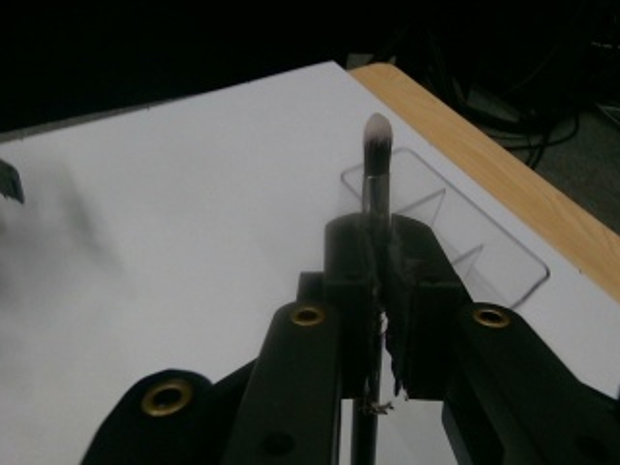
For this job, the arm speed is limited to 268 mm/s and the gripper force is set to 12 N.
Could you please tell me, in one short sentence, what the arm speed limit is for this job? The arm speed limit is 268 mm/s.
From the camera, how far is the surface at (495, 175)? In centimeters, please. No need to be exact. 47
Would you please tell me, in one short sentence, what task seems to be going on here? The gripper seems to be moving a brush, perhaps to place it in the clear divided tray.
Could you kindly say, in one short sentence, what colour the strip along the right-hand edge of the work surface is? The strip is a light wood brown.
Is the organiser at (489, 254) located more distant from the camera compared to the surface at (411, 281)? yes
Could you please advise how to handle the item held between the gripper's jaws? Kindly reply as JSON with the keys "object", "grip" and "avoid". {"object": "brush", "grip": "hold it gently but firmly by the handle", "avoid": "pressing or bending the soft bristles"}
